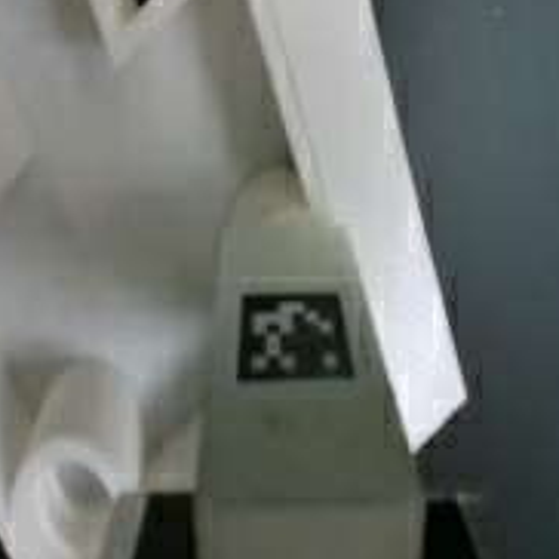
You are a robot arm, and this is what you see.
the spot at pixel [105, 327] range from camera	6.2in.
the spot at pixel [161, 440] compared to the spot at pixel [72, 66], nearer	The spot at pixel [72, 66].
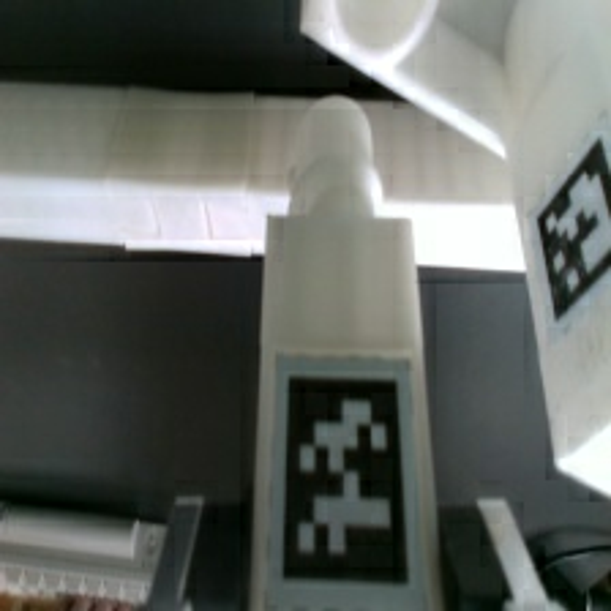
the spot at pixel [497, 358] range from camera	9.9in.
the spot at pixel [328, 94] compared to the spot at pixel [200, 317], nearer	The spot at pixel [328, 94].
